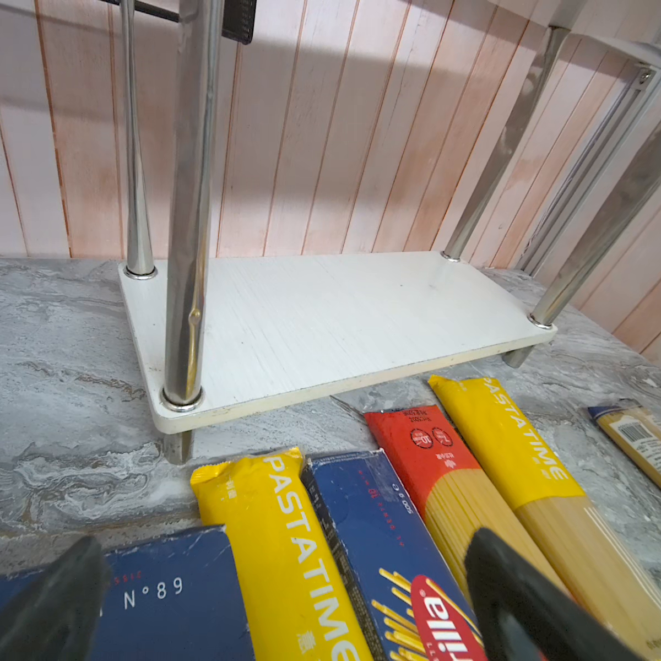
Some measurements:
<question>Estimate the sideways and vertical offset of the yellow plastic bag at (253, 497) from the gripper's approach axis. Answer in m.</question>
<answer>Left by 0.019 m / down by 0.117 m</answer>
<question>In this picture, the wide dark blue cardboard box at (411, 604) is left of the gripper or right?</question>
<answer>Right</answer>
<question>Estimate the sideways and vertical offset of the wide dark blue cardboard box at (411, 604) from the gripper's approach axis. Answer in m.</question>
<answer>Right by 0.076 m / down by 0.139 m</answer>
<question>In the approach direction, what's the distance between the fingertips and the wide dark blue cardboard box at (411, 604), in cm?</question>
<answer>About 6.8 cm</answer>
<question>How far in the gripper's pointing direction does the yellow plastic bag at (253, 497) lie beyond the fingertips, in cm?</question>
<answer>About 12.3 cm</answer>
